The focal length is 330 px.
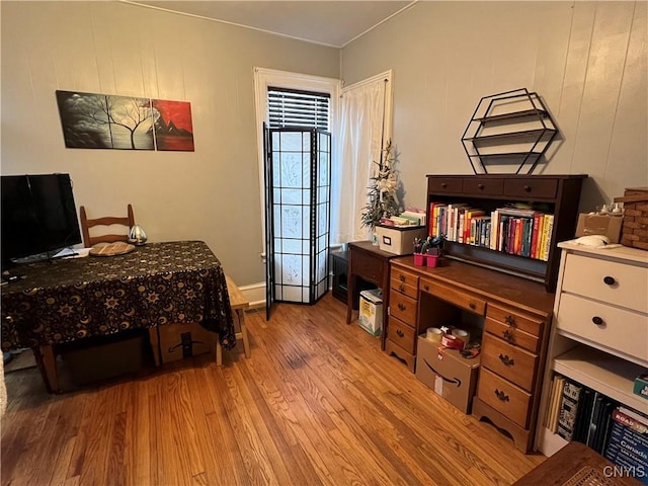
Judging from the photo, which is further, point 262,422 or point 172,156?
point 172,156

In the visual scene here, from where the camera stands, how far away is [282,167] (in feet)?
10.1

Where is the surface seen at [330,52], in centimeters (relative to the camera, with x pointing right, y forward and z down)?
(7, 334, -195)

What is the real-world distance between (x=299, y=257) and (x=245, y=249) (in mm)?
549

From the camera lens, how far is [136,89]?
103 inches

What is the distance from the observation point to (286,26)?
2900 millimetres

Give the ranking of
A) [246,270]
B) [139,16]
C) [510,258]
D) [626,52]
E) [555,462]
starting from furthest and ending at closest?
[246,270] → [139,16] → [510,258] → [626,52] → [555,462]

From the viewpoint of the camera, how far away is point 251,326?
2963 millimetres

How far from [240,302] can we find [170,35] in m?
2.22

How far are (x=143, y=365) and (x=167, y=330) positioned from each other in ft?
1.00

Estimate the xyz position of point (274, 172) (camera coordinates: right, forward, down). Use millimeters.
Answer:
(-463, 3076, -663)

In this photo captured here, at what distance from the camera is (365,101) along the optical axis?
3.08 m

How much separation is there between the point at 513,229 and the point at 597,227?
1.37 ft

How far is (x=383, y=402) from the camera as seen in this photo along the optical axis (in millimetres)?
1984

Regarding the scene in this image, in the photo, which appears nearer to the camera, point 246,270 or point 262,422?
point 262,422

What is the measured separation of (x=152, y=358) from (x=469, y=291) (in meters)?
2.23

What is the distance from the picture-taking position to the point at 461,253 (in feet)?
7.79

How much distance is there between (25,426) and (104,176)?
176 centimetres

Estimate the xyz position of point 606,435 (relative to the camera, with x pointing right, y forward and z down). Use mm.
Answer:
(1210, 1396, 825)

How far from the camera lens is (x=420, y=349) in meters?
2.15

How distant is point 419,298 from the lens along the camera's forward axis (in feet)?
7.04

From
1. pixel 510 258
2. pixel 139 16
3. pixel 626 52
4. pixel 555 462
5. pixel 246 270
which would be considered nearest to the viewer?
pixel 555 462

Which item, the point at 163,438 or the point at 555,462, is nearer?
the point at 555,462
